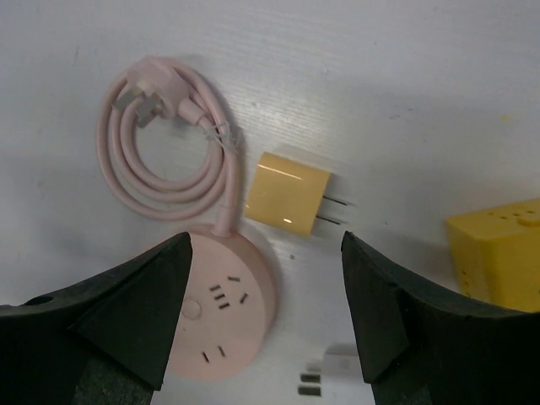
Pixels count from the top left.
Is more or less of the plug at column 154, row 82 found on the photo's left half than on its right half?
(A) more
(B) less
A

If the photo were read like a map with north at the top, which of the plug or the pink round socket hub would be further north?
(A) the pink round socket hub
(B) the plug
B

